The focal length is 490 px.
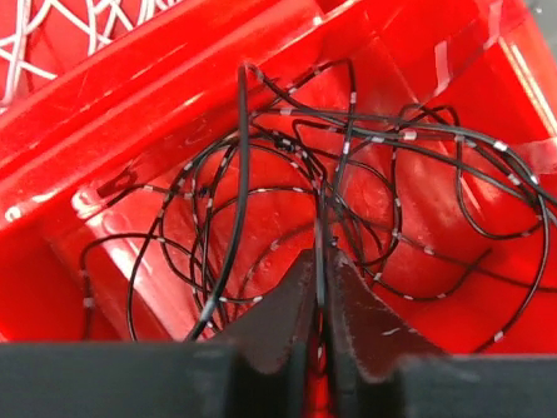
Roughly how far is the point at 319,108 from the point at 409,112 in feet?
0.105

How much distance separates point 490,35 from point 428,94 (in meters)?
0.057

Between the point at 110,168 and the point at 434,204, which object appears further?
the point at 434,204

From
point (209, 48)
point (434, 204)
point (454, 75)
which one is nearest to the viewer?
point (209, 48)

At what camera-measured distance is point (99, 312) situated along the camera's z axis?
18.9cm

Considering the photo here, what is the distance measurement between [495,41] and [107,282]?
0.154 m

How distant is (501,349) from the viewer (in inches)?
6.25

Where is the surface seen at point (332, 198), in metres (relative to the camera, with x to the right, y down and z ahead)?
(0.020, -0.004, 0.176)

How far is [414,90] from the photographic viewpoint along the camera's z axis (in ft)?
0.546

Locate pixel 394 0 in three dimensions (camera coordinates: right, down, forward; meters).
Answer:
(0.028, -0.050, 0.113)

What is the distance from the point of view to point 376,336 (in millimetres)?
82

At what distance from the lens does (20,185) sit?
0.352ft

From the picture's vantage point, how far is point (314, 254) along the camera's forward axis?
13.5cm

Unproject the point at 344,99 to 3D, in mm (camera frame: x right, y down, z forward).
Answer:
(24, -39, 172)

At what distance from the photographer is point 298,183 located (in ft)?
0.590

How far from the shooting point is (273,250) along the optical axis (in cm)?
18.4

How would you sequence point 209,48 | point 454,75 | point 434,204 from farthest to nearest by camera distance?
point 434,204 > point 454,75 > point 209,48

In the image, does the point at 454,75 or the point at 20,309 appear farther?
the point at 20,309

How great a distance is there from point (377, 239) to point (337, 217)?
0.059ft

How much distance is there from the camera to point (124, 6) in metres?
0.172

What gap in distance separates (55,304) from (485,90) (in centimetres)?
15.1

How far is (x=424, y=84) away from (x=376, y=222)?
0.174 feet
